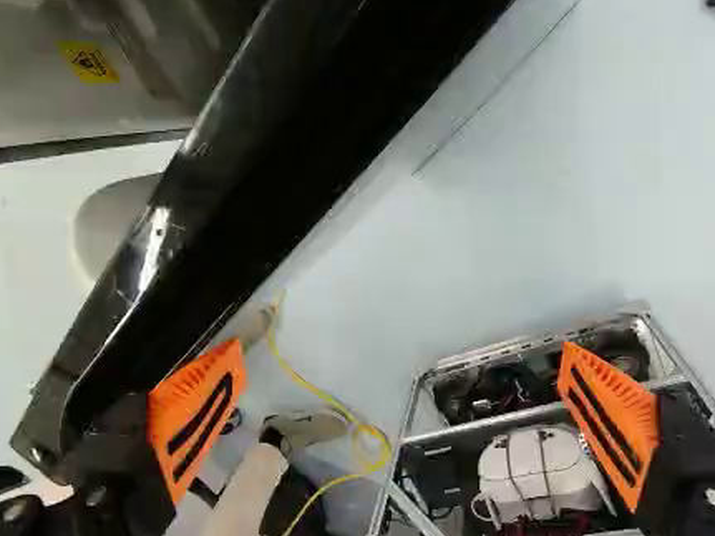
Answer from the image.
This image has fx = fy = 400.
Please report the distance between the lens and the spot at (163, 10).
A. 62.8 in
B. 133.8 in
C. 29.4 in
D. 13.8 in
D. 13.8 in
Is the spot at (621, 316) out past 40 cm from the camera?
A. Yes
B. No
A. Yes
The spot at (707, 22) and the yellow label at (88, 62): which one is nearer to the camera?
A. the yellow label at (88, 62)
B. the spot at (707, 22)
A. the yellow label at (88, 62)
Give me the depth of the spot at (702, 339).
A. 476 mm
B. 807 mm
B. 807 mm
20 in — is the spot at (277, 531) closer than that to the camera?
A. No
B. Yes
A. No
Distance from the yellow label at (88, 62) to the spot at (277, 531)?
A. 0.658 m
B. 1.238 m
B. 1.238 m
